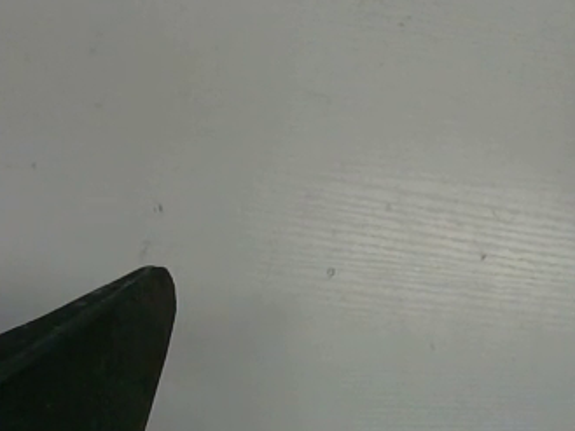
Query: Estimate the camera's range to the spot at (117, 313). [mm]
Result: approx. 130 millimetres
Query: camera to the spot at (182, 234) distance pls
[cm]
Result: approx. 35.1 centimetres
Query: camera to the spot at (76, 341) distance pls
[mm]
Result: approx. 114 millimetres
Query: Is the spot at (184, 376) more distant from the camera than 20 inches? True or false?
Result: false
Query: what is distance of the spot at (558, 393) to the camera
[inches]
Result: approx. 14.3 inches
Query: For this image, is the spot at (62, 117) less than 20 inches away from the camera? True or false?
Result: true
